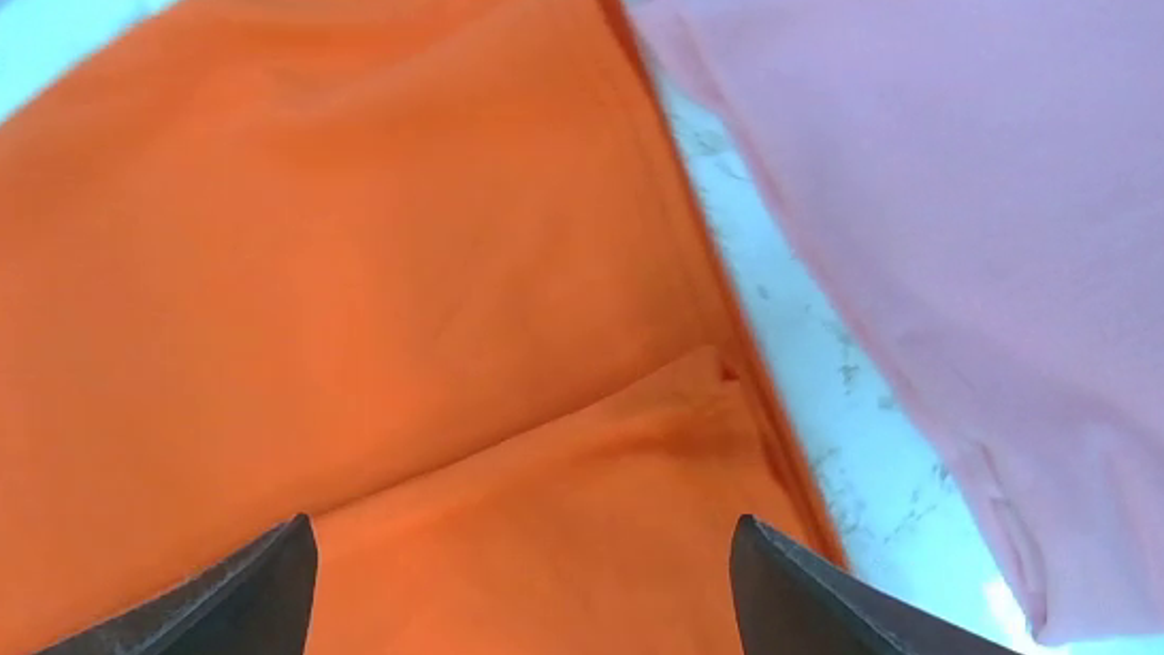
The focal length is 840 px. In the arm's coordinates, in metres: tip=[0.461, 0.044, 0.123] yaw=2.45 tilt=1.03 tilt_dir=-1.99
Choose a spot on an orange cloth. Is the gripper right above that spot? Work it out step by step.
Orange cloth: at (348, 248)
Spot straight below the gripper: (669, 534)
Error right in the image ≈ -0.113 m
Error up in the image ≈ 0.100 m
Image right, in the arm's axes = (cos(yaw), sin(yaw)) = (cos(2.45), sin(2.45)) = (-0.770, 0.638)
Image up, in the arm's axes = (-sin(yaw), cos(yaw)) = (-0.638, -0.770)
Move = error right × image right + error up × image up = -0.113 × (-0.770, 0.638) + 0.100 × (-0.638, -0.770) = (0.023, -0.149) m
Goal = tip + move = (0.461, 0.044) + (0.023, -0.149) = (0.484, -0.105) m
Distance to move = √(0.023² + (-0.149)²) = 0.151 m
Lined up (within 0.02 m)? 0.151 ≥ 0.02, so no
